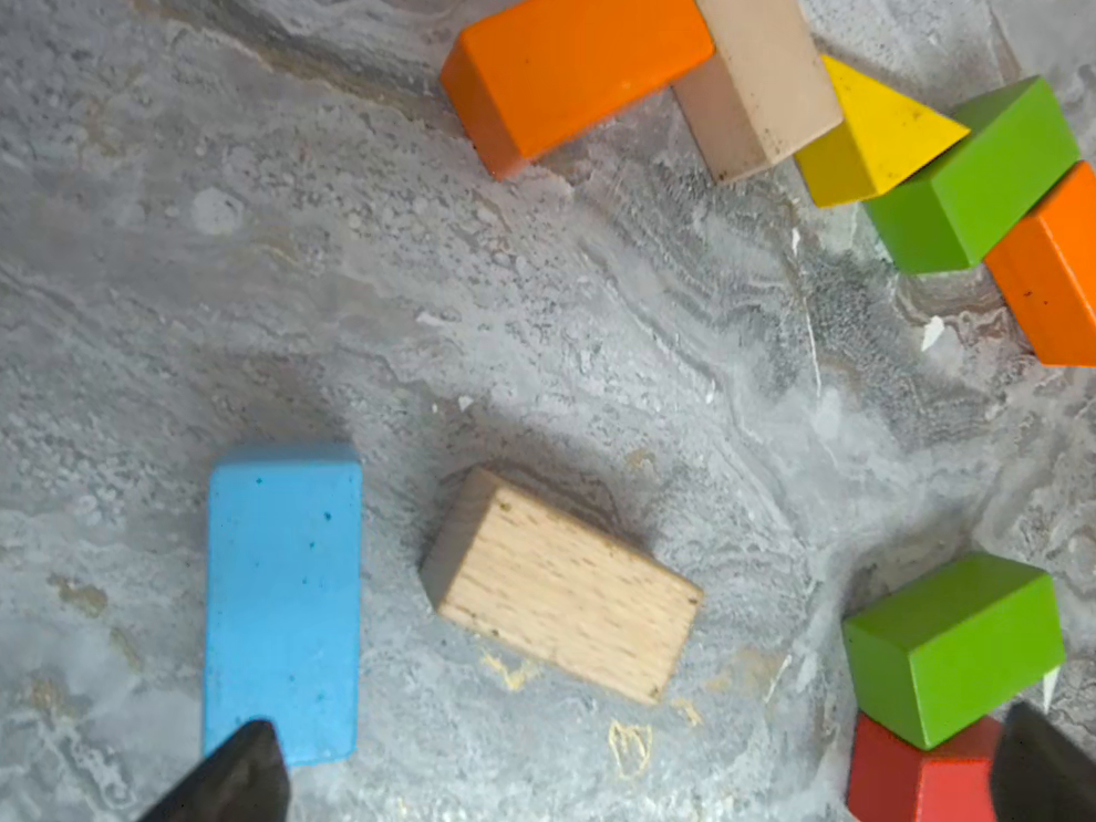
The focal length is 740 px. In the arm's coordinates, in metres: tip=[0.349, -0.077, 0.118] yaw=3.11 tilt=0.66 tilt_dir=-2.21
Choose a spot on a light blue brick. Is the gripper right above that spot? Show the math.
Light blue brick: pixel (283, 596)
Where the gripper would land: (498, 586)
Error right in the picture ≈ -0.043 m
Error up in the picture ≈ 0.003 m
Picture right, in the arm's axes = (cos(yaw), sin(yaw)) = (cos(3.11), sin(3.11)) = (-1.000, 0.032)
Picture up, in the arm's axes = (-sin(yaw), cos(yaw)) = (-0.032, -1.000)
Move = error right × picture right + error up × picture up = -0.043 × (-1.000, 0.032) + 0.003 × (-0.032, -1.000) = (0.043, -0.004) m
Goal = tip + move = (0.349, -0.077) + (0.043, -0.004) = (0.392, -0.081) m
Distance to move = √(0.043² + (-0.004)²) = 0.043 m
Lined up (within 0.02 m)? 0.043 ≥ 0.02, so no
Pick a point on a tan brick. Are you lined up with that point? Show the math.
Tan brick: pixel (561, 584)
Where the gripper would land: (498, 586)
Error right in the picture ≈ 0.014 m
Error up in the picture ≈ -0.001 m
Picture right, in the arm's axes = (cos(yaw), sin(yaw)) = (cos(3.11), sin(3.11)) = (-1.000, 0.032)
Picture up, in the arm's axes = (-sin(yaw), cos(yaw)) = (-0.032, -1.000)
Move = error right × picture right + error up × picture up = 0.014 × (-1.000, 0.032) + (-0.001) × (-0.032, -1.000) = (-0.014, 0.001) m
Goal = tip + move = (0.349, -0.077) + (-0.014, 0.001) = (0.335, -0.076) m
Distance to move = √((-0.014)² + 0.001²) = 0.014 m
Lined up (within 0.02 m)? 0.014 < 0.02, so yes
